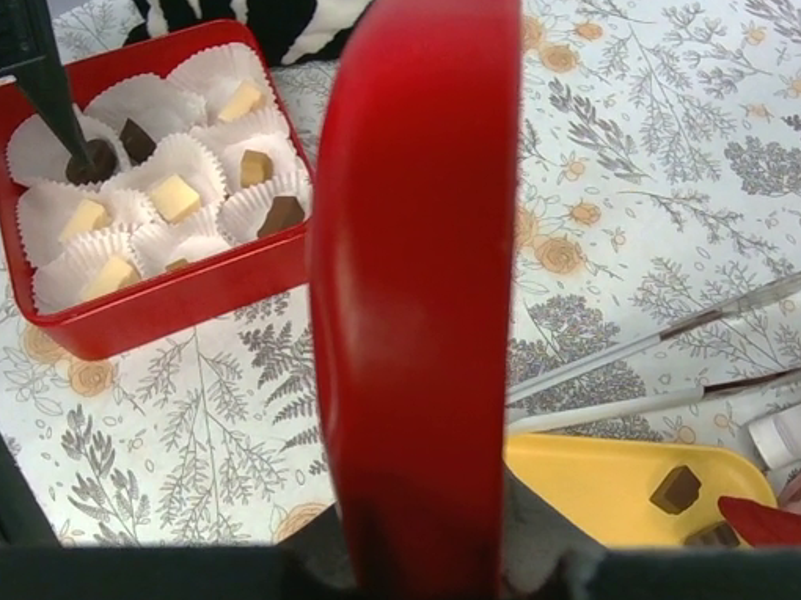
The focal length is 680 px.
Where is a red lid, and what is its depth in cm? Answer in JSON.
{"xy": [410, 230], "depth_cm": 5.6}
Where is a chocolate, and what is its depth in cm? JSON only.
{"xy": [674, 497], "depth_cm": 38.0}
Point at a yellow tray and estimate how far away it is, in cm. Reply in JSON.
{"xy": [596, 476], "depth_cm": 39.5}
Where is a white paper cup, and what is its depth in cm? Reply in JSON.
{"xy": [65, 277], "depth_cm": 41.7}
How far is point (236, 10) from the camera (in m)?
0.46
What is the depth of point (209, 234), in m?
0.44
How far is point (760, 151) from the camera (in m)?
0.49
